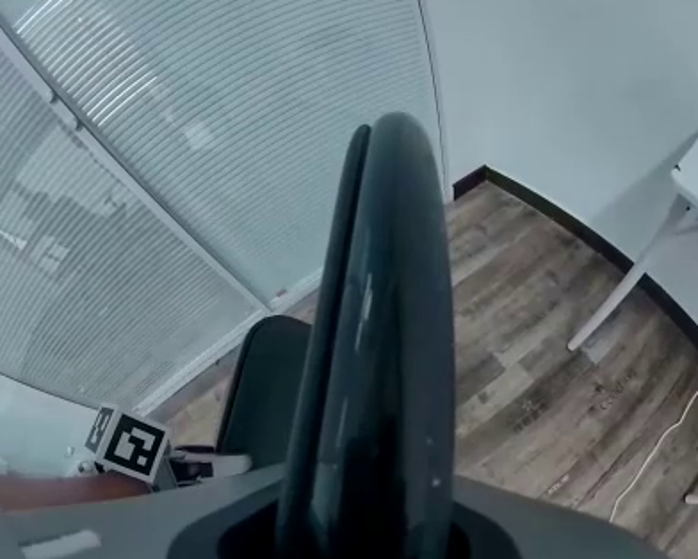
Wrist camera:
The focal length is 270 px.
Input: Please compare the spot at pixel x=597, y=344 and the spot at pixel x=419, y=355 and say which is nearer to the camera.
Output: spot at pixel x=419, y=355
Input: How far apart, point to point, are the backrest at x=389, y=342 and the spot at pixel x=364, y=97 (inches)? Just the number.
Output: 43.2
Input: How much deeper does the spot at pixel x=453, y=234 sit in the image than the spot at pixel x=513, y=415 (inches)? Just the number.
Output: 21.5
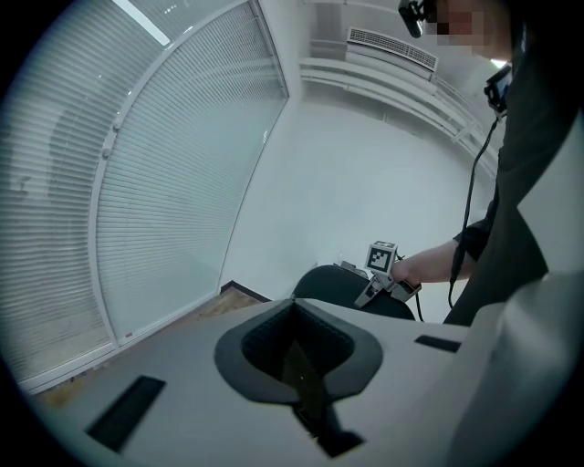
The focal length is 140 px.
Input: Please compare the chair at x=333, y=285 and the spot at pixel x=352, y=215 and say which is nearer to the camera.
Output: chair at x=333, y=285
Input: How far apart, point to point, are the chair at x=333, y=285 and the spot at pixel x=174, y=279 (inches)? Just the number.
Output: 42.5
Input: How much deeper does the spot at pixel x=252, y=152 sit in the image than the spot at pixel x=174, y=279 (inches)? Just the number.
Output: 14.5
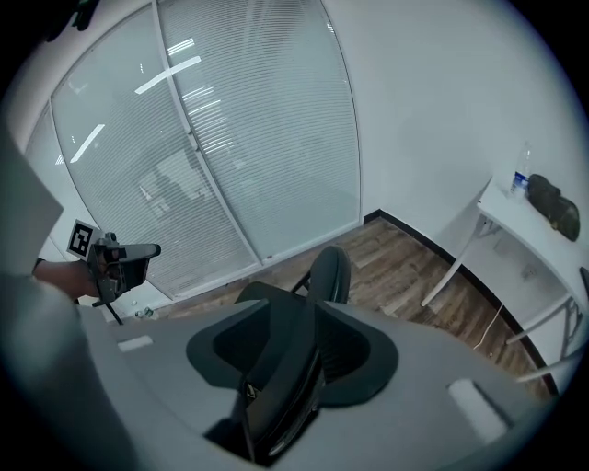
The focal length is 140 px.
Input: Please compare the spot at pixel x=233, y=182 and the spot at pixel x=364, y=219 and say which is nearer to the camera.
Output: spot at pixel x=233, y=182
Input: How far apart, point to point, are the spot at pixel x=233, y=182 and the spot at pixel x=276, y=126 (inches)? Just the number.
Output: 18.0
